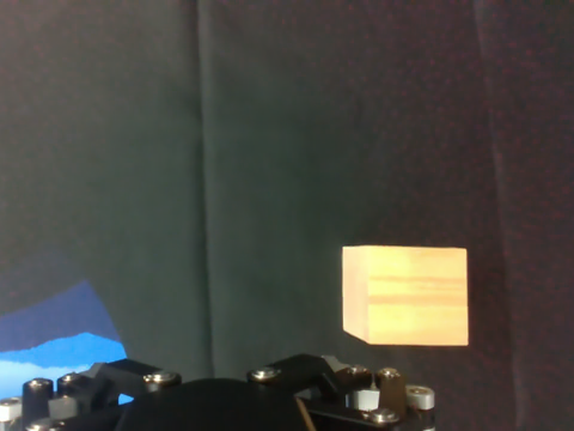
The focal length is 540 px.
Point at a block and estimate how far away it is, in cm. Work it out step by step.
Pixel: (404, 281)
Edge pixels: (343, 295), (466, 295)
Span in pixels = 466 - 343 = 123 px
Actual span ≈ 7.8 cm
Distance from the camera = focal length × actual span / span in pixels = 540 × 7.8 / 123 = 34.2 cm
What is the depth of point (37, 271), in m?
0.376
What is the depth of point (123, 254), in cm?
38.0
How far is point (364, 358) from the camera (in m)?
0.380
